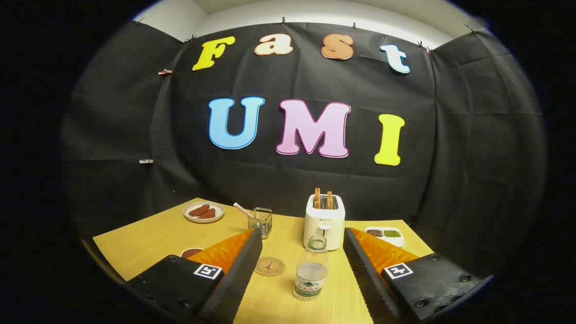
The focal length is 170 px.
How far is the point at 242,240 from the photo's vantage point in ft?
0.398

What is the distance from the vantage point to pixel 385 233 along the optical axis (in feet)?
1.670

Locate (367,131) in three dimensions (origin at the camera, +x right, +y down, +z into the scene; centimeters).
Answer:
(37.8, -16.8, 73.4)

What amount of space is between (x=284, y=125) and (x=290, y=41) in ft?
1.982

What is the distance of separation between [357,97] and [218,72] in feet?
2.625

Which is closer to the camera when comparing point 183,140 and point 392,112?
point 392,112

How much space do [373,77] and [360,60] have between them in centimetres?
13.6

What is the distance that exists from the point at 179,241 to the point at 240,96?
0.793 metres

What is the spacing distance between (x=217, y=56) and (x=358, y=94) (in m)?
0.895

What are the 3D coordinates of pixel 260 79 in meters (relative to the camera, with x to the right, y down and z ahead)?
(-0.153, -0.492, 0.776)

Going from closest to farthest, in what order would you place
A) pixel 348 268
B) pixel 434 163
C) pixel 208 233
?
pixel 348 268 → pixel 208 233 → pixel 434 163

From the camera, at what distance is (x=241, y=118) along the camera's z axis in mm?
802

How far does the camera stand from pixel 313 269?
21.6 cm

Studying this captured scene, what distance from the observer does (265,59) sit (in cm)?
76.2

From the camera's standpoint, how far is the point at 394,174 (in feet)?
2.408

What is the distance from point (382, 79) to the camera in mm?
696

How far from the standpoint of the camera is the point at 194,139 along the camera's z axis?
854mm

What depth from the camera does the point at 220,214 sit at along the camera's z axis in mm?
671

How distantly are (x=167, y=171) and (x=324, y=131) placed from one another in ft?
3.198

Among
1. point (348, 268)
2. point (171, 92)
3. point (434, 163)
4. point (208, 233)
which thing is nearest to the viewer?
point (348, 268)

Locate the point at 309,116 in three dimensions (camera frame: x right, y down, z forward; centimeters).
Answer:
(9.8, -24.5, 75.7)

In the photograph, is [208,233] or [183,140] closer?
[208,233]

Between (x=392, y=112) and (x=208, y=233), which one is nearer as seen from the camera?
(x=208, y=233)
